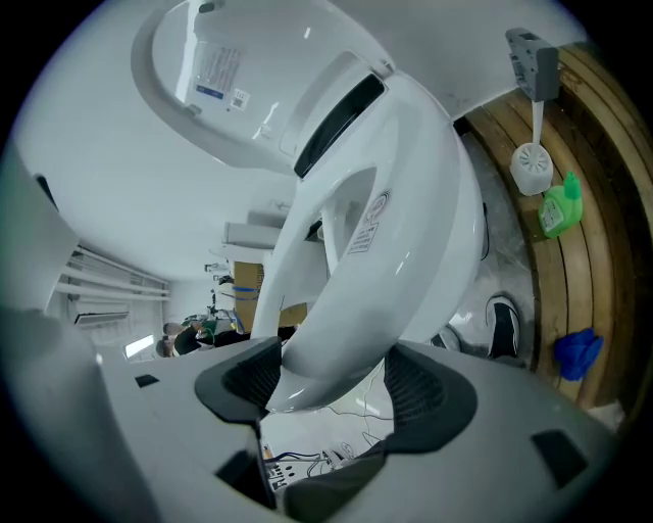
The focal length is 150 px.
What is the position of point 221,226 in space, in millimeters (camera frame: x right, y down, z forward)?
(-848, -275, 1049)

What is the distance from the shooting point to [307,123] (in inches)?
12.07

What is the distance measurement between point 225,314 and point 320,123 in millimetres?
1532

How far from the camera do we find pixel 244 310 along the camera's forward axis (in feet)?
3.819

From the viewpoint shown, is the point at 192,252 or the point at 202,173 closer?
the point at 202,173

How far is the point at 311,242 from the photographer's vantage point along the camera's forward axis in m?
1.181

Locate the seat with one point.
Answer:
[378, 256]

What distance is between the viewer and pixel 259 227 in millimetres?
951

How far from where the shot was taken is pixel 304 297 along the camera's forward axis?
1065mm

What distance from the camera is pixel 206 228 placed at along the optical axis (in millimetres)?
1029

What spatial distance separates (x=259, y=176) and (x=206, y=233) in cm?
89.5

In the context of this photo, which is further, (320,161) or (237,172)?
(237,172)

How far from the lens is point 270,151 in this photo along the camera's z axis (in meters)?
0.382

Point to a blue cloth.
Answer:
(576,352)

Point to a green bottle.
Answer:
[560,205]

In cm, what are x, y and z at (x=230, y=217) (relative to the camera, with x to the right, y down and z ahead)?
(-70.0, -31.0, 94.7)

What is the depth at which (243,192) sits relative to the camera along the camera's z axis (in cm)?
72.9

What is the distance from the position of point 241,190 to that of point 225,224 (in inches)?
10.03

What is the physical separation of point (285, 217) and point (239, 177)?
1.517 feet

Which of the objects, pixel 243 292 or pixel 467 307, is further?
pixel 243 292
